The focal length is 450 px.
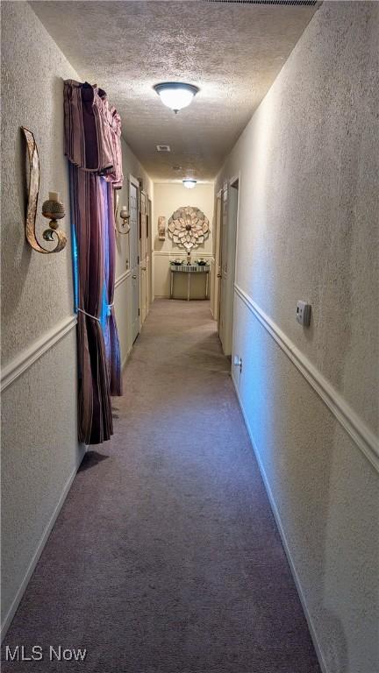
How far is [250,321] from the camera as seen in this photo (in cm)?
321

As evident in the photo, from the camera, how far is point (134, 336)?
5.38m

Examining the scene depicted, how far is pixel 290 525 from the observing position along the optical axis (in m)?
1.88

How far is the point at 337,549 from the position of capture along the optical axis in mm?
1312

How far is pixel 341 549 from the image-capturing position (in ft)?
4.18

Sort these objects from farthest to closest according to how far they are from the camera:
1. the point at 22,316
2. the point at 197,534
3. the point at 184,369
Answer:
the point at 184,369 → the point at 197,534 → the point at 22,316

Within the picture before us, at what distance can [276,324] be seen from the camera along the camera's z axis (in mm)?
2279

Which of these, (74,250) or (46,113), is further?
(74,250)

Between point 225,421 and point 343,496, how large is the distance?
2.03 meters

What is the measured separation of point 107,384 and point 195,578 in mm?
1226

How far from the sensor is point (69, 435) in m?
2.35

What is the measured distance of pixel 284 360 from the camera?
2082 millimetres

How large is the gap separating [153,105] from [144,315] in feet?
12.7

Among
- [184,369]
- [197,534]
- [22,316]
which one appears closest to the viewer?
[22,316]

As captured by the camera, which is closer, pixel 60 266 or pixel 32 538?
pixel 32 538

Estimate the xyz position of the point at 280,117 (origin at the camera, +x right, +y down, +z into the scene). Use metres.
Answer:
(0.46, -1.11, 2.27)

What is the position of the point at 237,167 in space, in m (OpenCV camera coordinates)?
(0.43, -1.52, 4.04)

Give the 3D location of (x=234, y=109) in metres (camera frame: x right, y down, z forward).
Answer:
(0.30, -1.53, 3.00)

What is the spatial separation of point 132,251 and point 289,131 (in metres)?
3.08

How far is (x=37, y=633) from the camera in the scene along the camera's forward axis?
1521 mm

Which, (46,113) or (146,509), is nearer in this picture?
(46,113)

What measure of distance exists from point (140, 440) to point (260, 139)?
2083 millimetres

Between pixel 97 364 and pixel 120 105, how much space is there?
5.77ft
